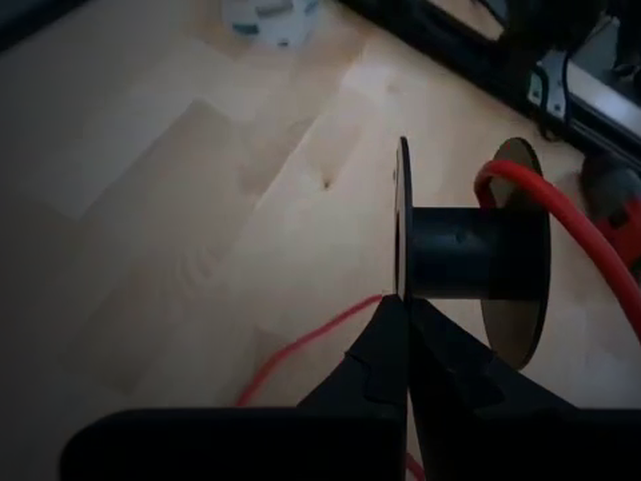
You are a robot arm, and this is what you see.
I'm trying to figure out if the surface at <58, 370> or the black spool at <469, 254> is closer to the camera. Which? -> The black spool at <469, 254>, it seems.
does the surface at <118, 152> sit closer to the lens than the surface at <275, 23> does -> Yes.
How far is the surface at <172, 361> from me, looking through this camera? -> Around 0.261 metres.
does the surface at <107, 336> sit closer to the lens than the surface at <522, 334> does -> No.
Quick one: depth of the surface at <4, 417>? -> It's roughly 0.229 metres from the lens.
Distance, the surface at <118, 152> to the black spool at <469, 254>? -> Close to 0.276 metres.
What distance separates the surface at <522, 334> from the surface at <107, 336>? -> My estimate is 0.229 metres.
